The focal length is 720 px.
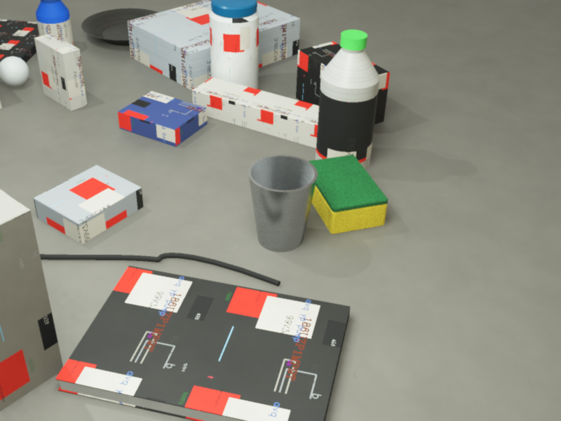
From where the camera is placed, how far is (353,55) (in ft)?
2.692

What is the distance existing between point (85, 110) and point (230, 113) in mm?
207

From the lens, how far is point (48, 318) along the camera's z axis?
58.0 cm

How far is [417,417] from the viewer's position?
591 millimetres

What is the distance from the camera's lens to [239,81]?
1026mm

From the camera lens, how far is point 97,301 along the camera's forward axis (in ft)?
2.269

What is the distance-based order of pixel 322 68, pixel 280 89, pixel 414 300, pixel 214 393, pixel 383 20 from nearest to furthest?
1. pixel 214 393
2. pixel 414 300
3. pixel 322 68
4. pixel 280 89
5. pixel 383 20

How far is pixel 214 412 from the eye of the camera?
57.0 cm

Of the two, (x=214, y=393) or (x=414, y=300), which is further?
(x=414, y=300)

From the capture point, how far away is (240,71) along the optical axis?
40.03 inches

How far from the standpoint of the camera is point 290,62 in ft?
3.812

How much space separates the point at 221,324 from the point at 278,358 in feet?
0.211

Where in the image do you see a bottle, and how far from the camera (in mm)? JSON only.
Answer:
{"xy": [348, 102], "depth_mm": 832}

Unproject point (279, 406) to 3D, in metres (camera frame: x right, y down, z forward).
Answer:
(-0.001, 0.157, 0.577)

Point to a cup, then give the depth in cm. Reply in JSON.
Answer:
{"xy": [281, 206], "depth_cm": 71.8}

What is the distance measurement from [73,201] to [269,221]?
218 millimetres

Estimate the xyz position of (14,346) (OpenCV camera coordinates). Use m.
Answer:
(-0.209, 0.107, 0.565)

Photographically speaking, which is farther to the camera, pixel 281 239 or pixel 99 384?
pixel 281 239

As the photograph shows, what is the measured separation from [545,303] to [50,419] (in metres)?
0.472
